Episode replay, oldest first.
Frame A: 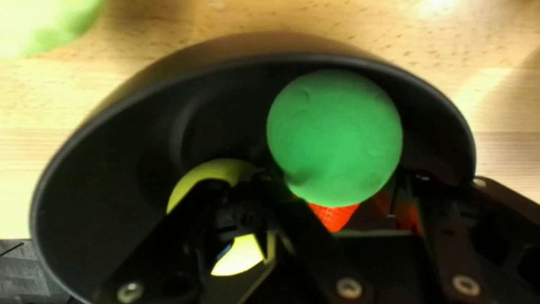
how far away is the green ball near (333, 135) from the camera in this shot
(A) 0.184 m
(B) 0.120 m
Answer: B
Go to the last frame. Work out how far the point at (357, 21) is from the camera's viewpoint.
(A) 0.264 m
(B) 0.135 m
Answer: B
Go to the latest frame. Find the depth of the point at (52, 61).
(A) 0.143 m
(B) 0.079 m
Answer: A
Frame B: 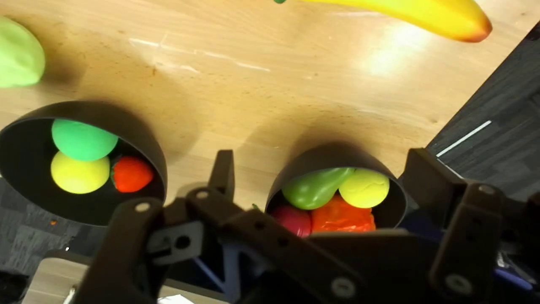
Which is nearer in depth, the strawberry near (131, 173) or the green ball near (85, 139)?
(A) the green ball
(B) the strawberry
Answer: A
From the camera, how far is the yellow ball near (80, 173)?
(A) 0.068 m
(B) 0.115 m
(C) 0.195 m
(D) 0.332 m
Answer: D
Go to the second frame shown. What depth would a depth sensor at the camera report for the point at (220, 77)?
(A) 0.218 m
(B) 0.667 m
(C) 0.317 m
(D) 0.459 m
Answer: C
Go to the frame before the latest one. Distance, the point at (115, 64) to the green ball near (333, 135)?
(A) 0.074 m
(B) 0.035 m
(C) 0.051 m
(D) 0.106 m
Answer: D
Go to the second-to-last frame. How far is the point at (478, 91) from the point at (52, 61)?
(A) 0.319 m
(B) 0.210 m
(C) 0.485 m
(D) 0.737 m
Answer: B
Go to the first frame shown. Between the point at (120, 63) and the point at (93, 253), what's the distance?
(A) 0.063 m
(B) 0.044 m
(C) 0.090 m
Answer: C
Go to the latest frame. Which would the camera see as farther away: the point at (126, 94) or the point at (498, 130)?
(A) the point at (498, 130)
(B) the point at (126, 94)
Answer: A
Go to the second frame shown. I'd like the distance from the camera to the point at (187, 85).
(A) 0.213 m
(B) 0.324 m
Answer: B
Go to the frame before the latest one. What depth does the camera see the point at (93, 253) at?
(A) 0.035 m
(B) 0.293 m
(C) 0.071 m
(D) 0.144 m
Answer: D
